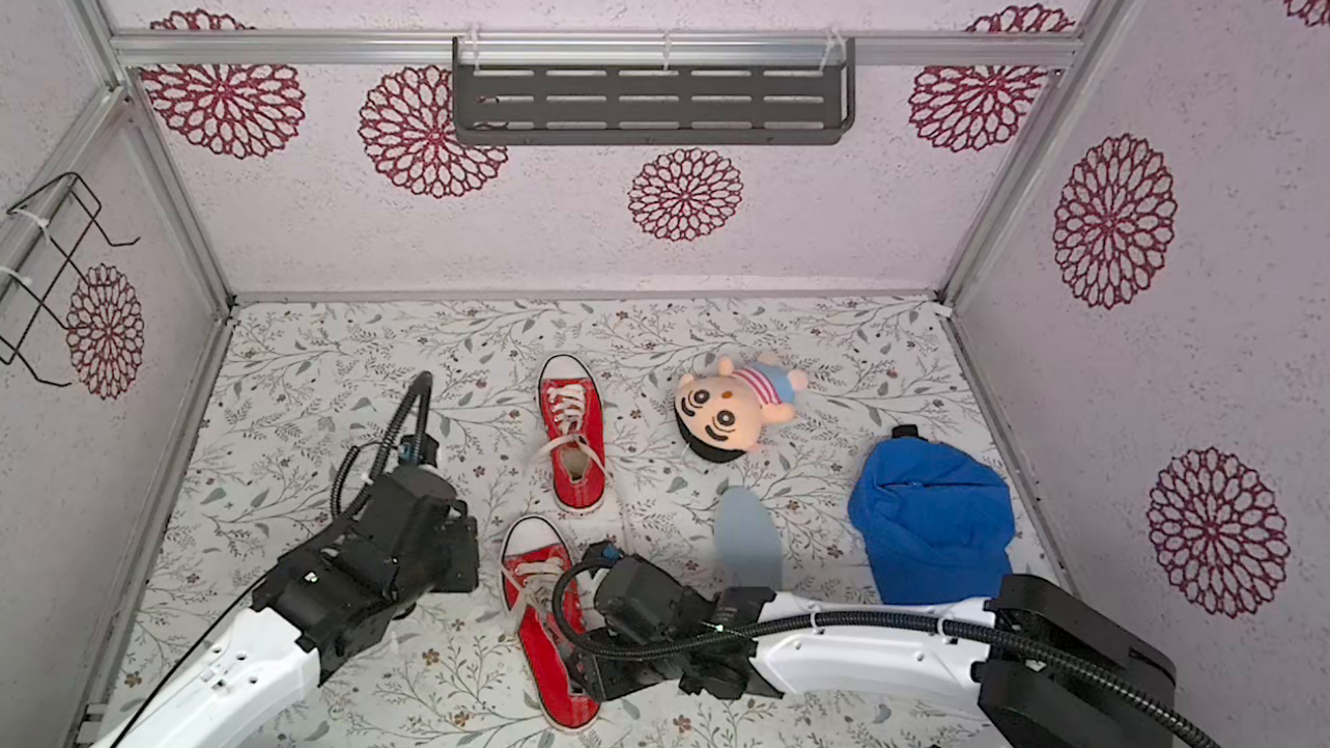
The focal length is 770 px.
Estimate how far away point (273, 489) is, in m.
1.014
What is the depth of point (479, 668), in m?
0.868
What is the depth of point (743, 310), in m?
1.226
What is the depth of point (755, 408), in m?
1.015
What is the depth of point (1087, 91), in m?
0.970
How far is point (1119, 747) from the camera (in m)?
0.434
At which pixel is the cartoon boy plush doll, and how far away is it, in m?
(722, 413), 0.992 m
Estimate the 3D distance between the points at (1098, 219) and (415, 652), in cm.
98.4
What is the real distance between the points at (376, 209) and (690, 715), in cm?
80.4
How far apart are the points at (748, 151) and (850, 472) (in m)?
0.464
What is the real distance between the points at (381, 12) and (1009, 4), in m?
0.757
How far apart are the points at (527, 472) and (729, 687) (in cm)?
46.8
